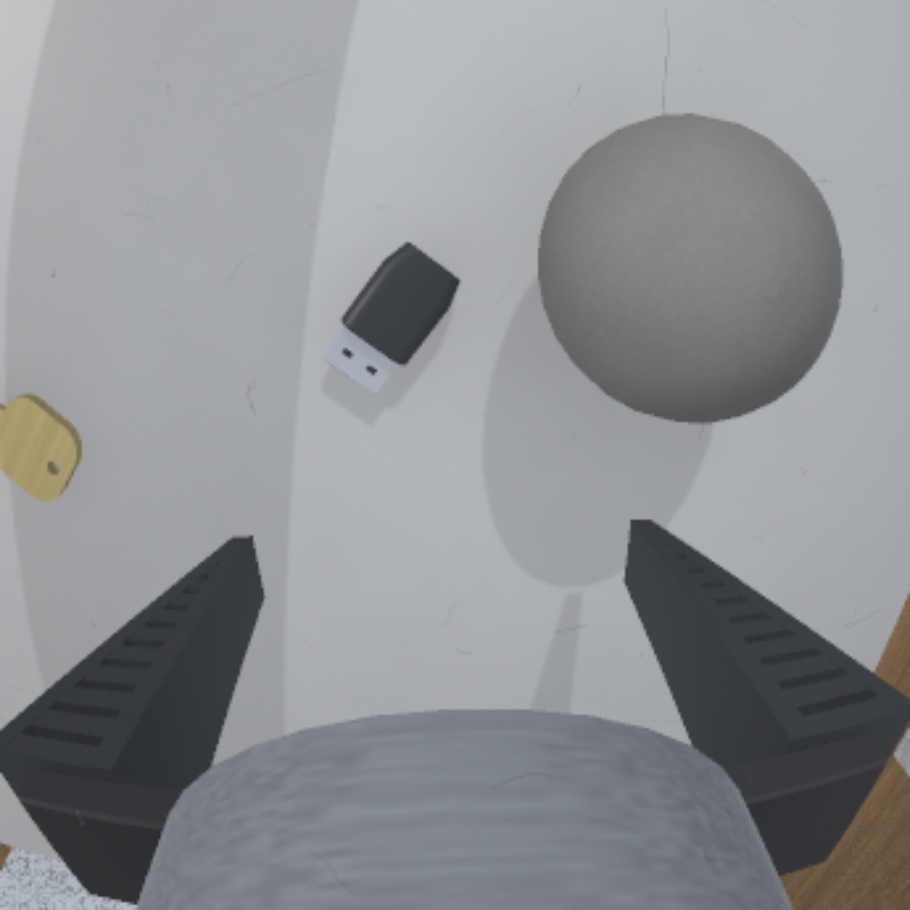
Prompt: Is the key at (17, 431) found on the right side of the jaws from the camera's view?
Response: no

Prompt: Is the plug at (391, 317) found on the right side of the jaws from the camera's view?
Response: no

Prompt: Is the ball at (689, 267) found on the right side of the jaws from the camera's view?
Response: yes

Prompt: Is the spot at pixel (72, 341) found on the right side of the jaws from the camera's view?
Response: no

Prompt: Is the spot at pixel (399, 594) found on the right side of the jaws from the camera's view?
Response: no

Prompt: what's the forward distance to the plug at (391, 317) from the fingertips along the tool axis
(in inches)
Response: 0.6

